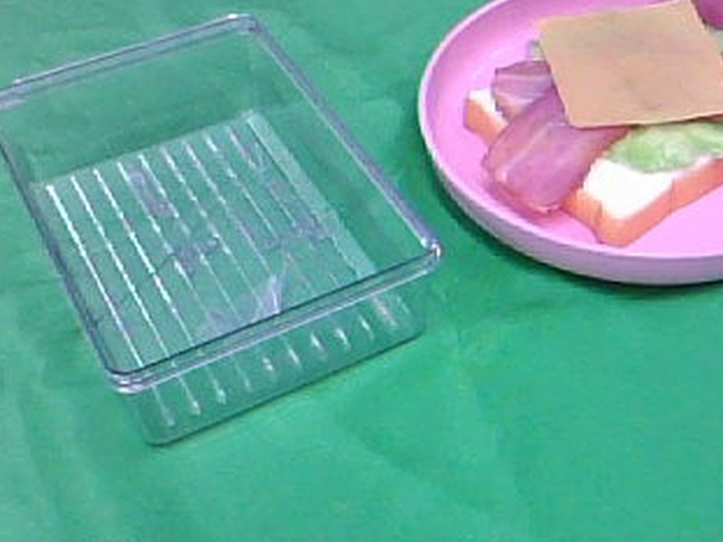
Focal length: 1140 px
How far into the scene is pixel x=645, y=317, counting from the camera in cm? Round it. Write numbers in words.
forty-eight centimetres
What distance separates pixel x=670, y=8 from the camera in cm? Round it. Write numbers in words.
fifty-seven centimetres
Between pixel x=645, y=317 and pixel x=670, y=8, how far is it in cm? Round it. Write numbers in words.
eighteen centimetres
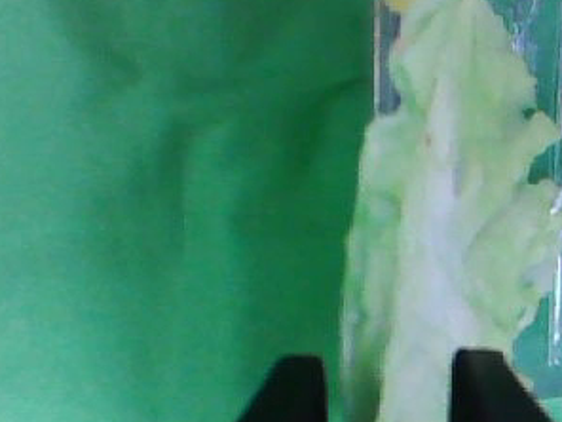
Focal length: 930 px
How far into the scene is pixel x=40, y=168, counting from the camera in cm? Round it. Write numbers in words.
nineteen centimetres
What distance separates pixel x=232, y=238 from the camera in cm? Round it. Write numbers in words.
twenty centimetres
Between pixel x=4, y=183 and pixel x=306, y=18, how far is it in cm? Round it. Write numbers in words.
seven centimetres
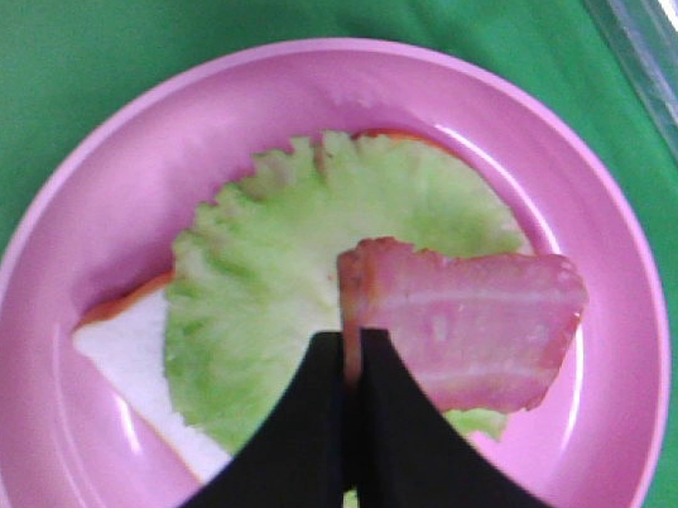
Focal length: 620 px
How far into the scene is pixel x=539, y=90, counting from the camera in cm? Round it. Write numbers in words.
twenty-two centimetres
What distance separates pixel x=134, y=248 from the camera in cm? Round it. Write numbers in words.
twenty centimetres
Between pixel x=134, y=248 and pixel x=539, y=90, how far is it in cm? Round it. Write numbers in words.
fifteen centimetres
